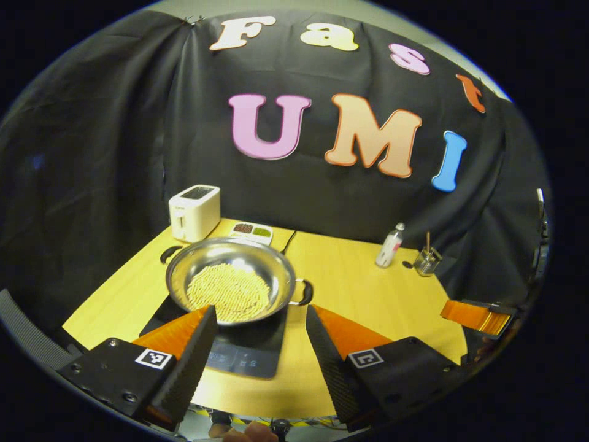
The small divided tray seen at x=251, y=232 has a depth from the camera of 700 millimeters.
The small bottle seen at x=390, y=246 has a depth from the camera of 589 millimeters.
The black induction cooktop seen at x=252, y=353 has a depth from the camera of 276 millimeters.
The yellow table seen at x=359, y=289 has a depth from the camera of 522 millimeters.
